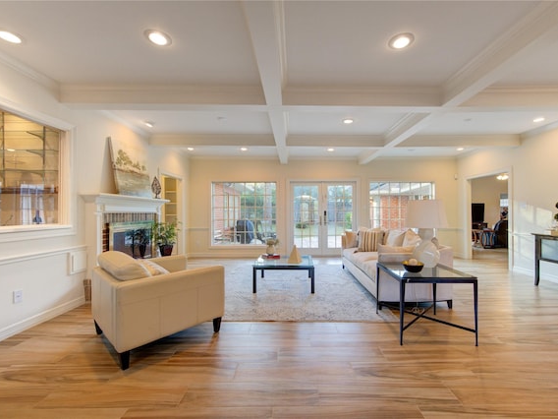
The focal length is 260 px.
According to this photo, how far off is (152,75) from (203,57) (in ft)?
2.38

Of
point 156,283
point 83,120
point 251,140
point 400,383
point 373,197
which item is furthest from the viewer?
point 373,197

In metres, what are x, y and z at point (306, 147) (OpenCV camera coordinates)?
(0.55, -1.18, 4.90)

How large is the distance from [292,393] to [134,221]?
3.70 metres

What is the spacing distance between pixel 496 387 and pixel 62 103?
4.80 meters

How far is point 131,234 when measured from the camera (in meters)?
4.23

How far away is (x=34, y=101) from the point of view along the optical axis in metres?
2.80

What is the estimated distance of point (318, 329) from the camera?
251cm

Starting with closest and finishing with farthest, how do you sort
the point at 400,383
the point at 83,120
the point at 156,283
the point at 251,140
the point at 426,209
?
the point at 400,383 < the point at 156,283 < the point at 426,209 < the point at 83,120 < the point at 251,140

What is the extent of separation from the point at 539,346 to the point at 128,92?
4.75 metres

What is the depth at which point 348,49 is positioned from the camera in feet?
7.32

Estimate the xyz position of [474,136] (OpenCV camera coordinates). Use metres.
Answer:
(3.63, -1.36, 4.67)

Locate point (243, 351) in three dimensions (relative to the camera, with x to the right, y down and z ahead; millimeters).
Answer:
(-288, 1172, 2162)

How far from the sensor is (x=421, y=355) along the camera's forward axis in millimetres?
2031

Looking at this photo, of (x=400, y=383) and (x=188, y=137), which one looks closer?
(x=400, y=383)

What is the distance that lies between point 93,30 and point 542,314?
513 cm

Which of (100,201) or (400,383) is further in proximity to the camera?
(100,201)

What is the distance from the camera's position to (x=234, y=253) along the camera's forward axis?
6.49 metres

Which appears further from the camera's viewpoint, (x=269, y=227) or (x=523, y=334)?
(x=269, y=227)

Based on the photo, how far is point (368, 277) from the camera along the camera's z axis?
333 cm

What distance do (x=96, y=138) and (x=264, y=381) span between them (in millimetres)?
3653

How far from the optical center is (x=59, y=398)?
5.55 feet

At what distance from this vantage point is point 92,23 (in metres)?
2.04
